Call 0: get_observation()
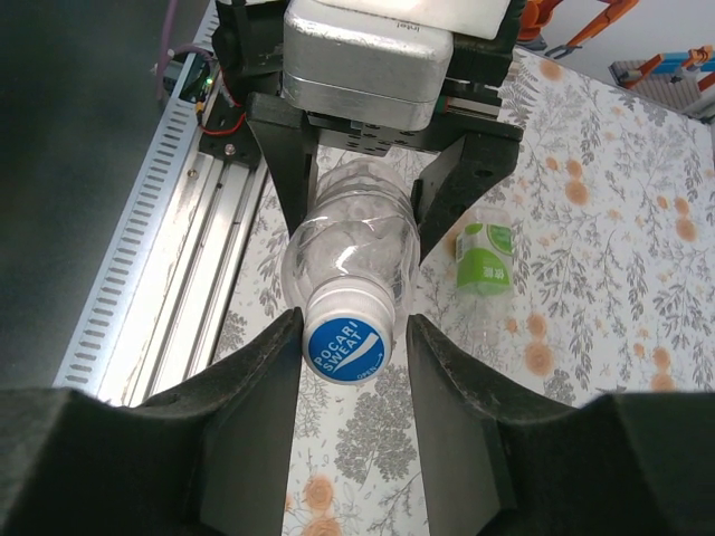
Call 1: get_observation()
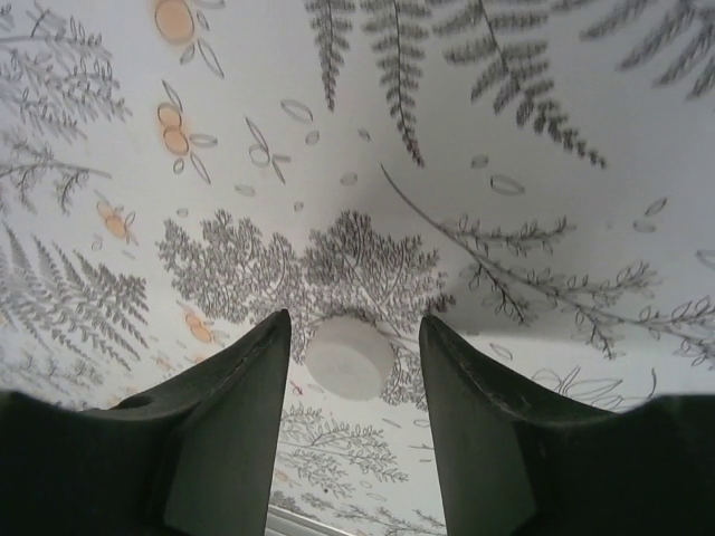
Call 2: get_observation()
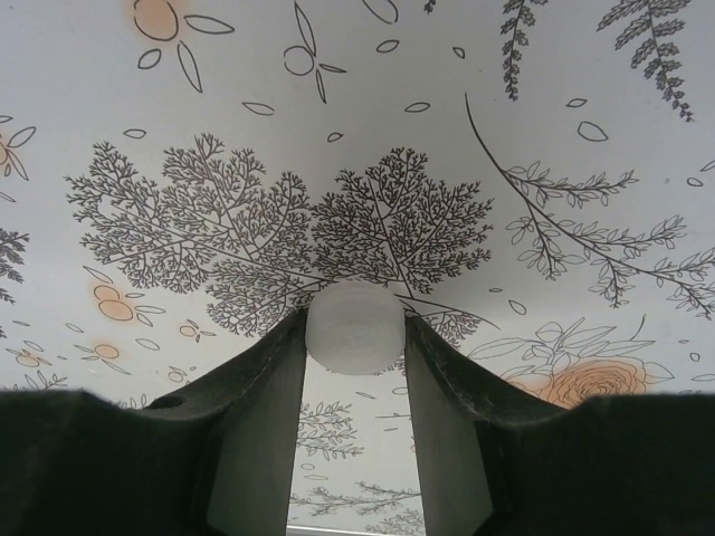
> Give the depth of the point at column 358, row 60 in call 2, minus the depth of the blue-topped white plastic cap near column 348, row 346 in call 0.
-3.8 cm
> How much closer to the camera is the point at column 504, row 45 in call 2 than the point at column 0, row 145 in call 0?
35.5 cm
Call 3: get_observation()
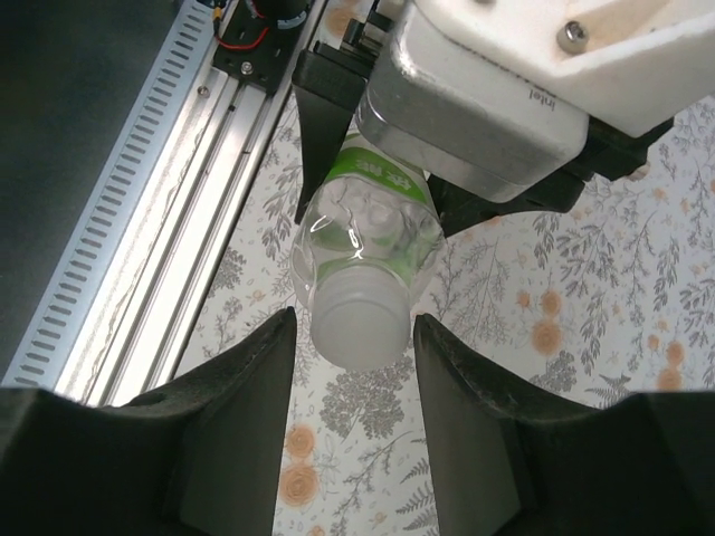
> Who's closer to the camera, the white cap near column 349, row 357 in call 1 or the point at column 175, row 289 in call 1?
the white cap near column 349, row 357 in call 1
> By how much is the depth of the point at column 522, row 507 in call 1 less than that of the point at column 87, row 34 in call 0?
45.0 cm
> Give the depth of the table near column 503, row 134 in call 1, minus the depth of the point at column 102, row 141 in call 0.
-37.6 cm
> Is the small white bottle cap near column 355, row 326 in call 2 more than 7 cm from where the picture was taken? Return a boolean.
true
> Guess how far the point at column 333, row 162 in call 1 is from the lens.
12.7 cm
